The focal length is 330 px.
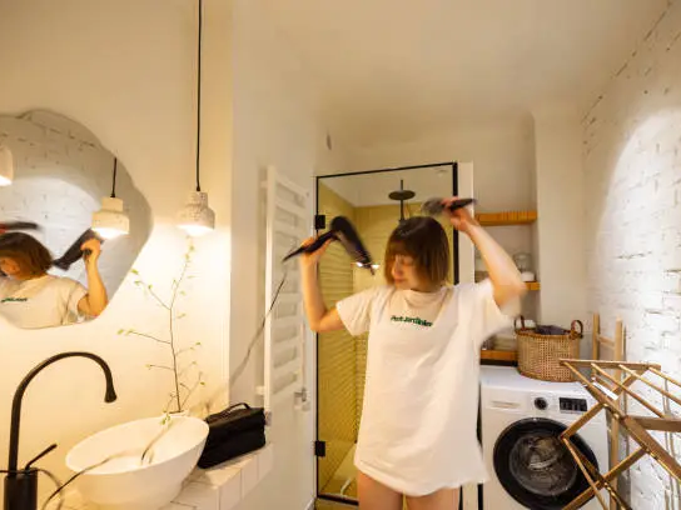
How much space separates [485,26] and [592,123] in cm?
109

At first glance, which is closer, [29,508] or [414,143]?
[29,508]

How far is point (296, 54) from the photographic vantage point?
1803 mm

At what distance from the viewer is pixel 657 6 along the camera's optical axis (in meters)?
1.38

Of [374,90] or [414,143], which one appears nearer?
[374,90]

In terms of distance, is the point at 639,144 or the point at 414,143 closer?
the point at 639,144

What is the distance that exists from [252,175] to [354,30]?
88 cm

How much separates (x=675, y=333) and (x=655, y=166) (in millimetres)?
726

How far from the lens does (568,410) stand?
1.71 meters

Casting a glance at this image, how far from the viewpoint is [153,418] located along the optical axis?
1.11 metres

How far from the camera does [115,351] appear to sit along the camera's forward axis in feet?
3.66

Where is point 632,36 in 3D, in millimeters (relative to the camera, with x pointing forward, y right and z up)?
(1587, 1448, 1081)

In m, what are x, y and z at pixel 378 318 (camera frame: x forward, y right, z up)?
(1.03, 0.12, -0.20)

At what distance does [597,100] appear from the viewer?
202 cm

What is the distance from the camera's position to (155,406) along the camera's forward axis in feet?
4.02

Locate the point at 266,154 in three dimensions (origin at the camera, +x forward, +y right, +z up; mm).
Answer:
(1574, -347, 473)

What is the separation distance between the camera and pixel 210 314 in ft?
4.28

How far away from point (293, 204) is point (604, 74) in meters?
1.95

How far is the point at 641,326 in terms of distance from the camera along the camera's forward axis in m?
1.54

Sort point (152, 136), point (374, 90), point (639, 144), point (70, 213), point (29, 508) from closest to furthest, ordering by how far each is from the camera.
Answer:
point (29, 508)
point (70, 213)
point (152, 136)
point (639, 144)
point (374, 90)

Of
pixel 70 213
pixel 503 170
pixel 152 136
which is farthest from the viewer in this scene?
pixel 503 170

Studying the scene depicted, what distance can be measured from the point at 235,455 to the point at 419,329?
29.2 inches

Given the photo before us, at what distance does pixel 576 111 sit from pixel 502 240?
1015 mm
